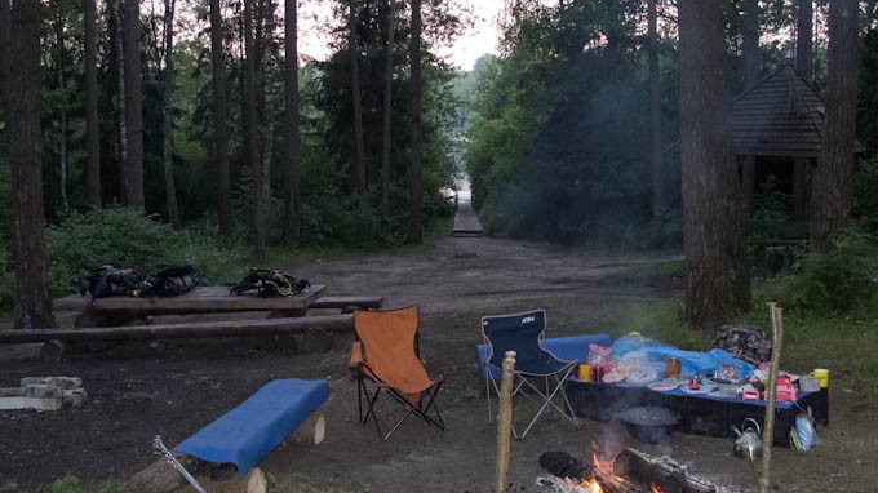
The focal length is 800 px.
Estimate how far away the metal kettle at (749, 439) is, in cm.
551.2
